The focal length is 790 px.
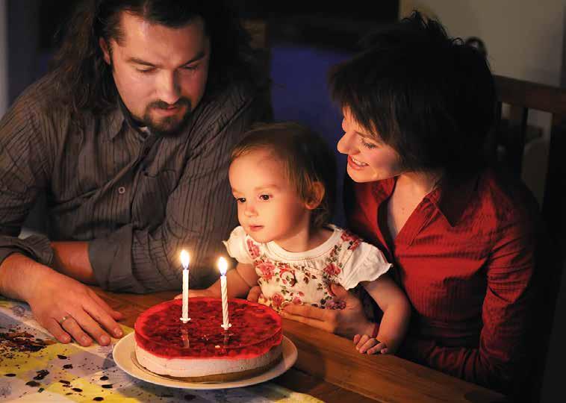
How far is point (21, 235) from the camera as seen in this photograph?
3373 mm

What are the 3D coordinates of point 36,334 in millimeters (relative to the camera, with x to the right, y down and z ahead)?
(-503, 272, 1623)

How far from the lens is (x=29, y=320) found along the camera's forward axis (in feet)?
5.56

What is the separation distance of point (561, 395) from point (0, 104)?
2.75 metres

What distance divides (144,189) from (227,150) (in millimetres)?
252

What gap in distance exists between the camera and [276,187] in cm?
177

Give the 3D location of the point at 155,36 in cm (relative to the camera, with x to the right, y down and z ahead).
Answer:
(-31, -40, 193)

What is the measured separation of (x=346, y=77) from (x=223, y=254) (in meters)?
0.63

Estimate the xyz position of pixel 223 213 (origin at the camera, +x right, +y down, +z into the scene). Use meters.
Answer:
(-0.15, 0.03, 2.05)

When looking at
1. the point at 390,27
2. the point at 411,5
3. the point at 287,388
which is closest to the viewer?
the point at 287,388

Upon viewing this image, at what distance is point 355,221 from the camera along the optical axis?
192 centimetres

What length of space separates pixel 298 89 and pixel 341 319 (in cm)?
174

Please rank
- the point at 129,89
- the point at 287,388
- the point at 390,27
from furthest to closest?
the point at 129,89
the point at 390,27
the point at 287,388

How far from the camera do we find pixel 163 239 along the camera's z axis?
80.5 inches

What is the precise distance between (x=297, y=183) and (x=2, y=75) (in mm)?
2438

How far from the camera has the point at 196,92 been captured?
6.72 ft

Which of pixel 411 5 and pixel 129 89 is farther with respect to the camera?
pixel 411 5

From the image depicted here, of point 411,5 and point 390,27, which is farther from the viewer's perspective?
point 411,5

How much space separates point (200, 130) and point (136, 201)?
261 mm

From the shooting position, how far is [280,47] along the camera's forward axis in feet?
11.0

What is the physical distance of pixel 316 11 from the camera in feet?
10.5

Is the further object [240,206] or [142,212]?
[142,212]

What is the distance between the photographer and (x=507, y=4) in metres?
2.68
